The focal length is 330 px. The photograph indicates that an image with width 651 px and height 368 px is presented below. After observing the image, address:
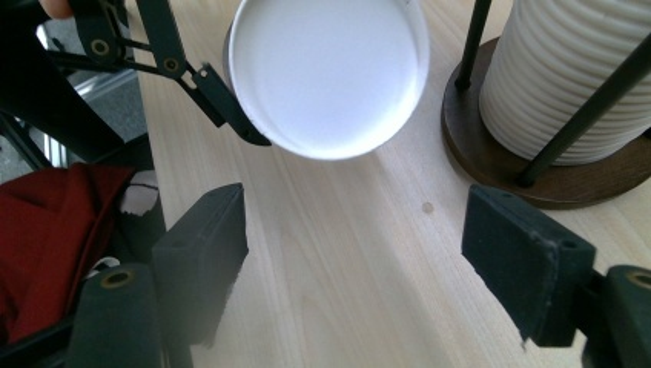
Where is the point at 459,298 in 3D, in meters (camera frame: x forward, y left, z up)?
(0.164, -0.066, -0.057)

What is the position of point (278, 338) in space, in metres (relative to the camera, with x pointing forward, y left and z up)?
(0.175, 0.024, -0.082)

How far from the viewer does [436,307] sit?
16.4cm

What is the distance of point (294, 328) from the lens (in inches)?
6.90

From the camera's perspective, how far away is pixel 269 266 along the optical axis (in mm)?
190

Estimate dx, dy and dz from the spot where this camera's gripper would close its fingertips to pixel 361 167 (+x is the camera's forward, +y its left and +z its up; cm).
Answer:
(8.6, -1.3, 1.6)

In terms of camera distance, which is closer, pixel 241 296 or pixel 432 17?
pixel 241 296

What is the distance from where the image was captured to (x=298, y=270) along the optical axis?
185 millimetres

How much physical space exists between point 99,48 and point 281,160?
0.377ft

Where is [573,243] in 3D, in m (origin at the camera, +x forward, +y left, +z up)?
(0.063, -0.047, -0.011)

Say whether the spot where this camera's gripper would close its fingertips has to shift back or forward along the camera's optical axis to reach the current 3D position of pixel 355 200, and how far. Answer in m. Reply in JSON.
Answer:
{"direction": "forward", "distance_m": 0.080}

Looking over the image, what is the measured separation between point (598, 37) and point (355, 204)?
0.125 metres

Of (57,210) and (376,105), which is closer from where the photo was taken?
(376,105)

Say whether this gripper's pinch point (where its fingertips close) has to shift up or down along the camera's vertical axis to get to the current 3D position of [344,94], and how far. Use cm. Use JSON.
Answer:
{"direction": "up", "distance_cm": 3.1}

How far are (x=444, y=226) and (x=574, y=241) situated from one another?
0.379 feet

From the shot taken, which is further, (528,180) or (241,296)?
(241,296)

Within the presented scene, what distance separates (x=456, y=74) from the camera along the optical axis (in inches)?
7.56

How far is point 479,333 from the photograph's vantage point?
157 mm

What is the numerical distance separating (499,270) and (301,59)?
0.073 m

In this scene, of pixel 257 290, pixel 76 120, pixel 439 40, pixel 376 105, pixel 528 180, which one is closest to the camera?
pixel 376 105

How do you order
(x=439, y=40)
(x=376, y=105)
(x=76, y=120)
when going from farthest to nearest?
1. (x=76, y=120)
2. (x=439, y=40)
3. (x=376, y=105)

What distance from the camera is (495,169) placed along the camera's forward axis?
16.9 cm

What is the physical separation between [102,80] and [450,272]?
4.640ft

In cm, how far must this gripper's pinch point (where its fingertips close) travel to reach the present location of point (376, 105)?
3.4

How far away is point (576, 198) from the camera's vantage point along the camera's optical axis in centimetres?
15.7

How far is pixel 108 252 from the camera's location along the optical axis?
27.4cm
